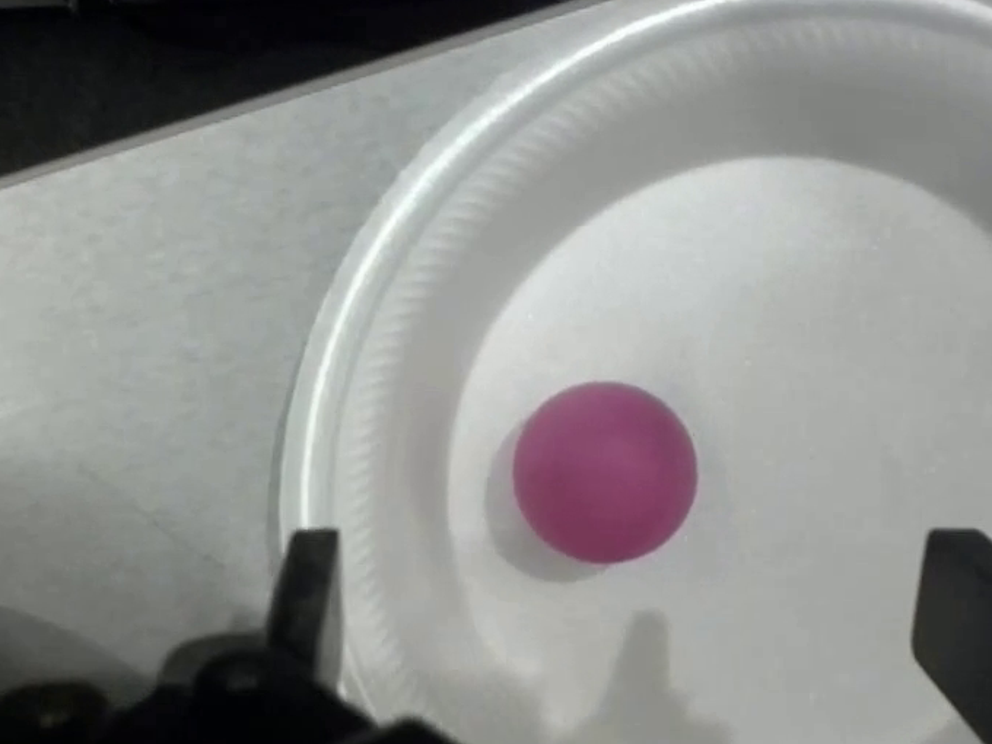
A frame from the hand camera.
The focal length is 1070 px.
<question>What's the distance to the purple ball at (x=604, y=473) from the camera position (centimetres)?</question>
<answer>Depth: 23.0 cm.</answer>
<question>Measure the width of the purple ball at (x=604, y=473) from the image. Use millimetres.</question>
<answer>40 mm wide.</answer>
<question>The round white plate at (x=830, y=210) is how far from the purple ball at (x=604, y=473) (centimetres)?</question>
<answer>roughly 8.2 cm</answer>
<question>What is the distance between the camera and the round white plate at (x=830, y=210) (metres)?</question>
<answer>Close to 0.245 m.</answer>
